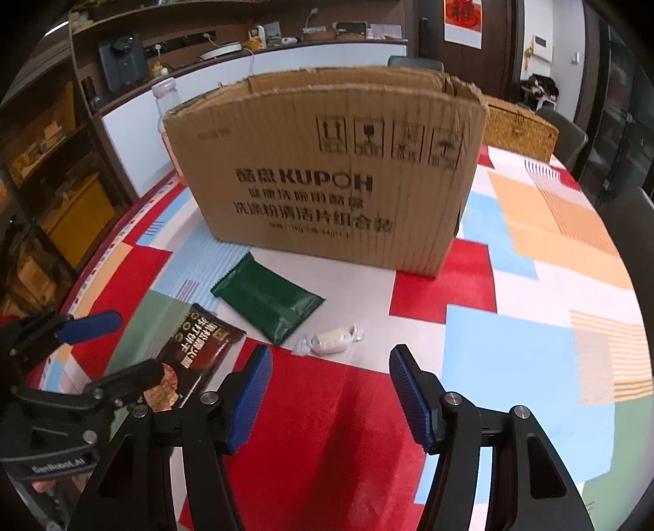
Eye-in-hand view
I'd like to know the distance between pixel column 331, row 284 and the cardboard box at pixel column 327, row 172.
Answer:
97 millimeters
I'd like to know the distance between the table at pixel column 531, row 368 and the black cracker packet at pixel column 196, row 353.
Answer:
271 millimeters
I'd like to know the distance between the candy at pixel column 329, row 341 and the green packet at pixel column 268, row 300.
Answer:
61 millimeters
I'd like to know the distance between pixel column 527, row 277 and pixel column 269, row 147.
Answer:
262 millimeters
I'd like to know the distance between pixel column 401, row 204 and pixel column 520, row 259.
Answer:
172 millimeters
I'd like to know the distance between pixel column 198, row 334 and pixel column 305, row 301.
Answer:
92 millimeters
